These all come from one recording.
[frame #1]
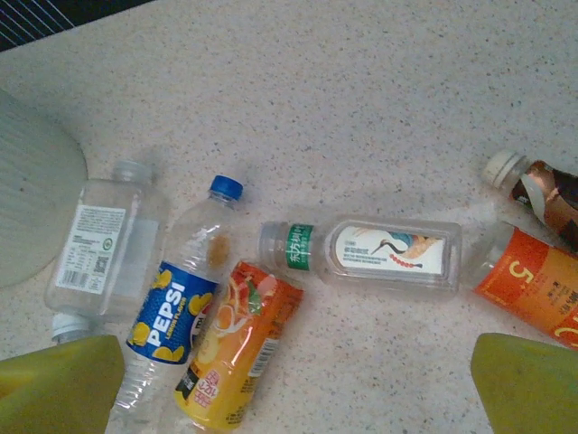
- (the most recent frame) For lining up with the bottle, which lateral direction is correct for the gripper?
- right
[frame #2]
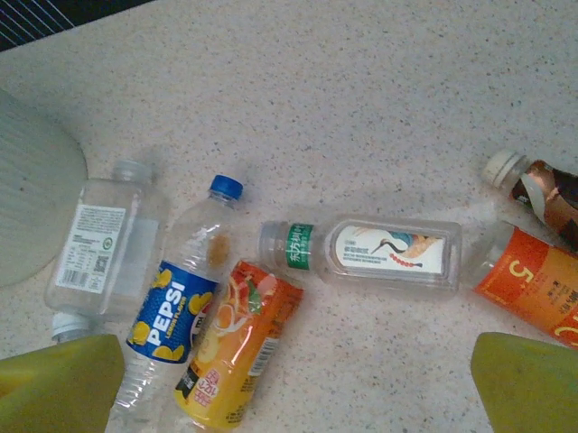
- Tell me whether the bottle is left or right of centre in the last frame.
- right
